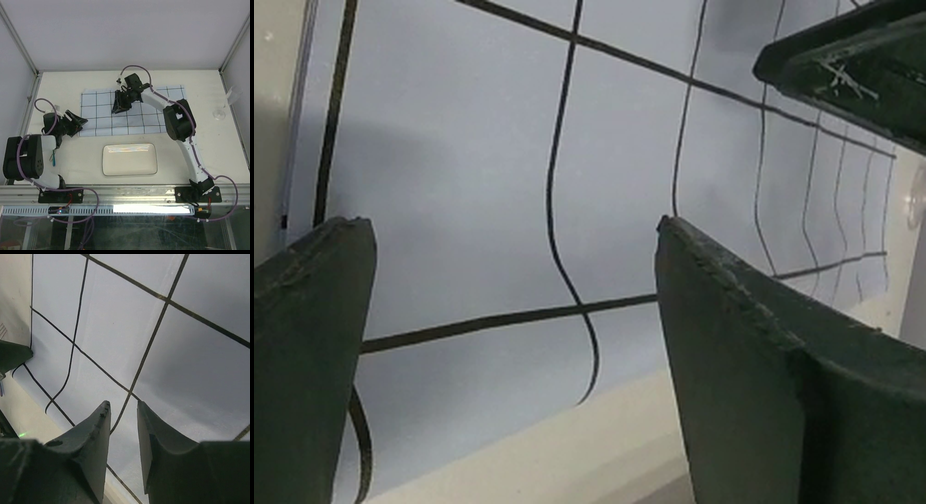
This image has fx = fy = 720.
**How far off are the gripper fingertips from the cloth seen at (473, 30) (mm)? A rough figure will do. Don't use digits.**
Fifty-seven millimetres

